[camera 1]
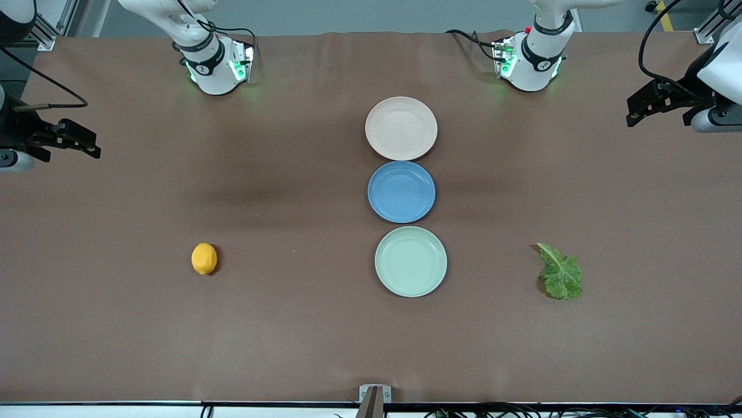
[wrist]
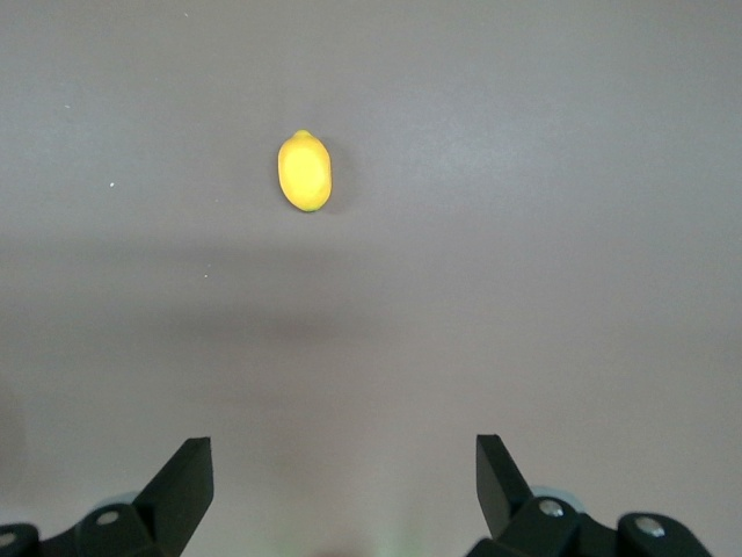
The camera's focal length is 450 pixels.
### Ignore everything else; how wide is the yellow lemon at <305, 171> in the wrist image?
About 61 mm, judging by the image.

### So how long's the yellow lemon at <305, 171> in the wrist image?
I'd put the yellow lemon at <305, 171> in the wrist image at 90 mm.

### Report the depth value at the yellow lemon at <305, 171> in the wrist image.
That's 493 mm.

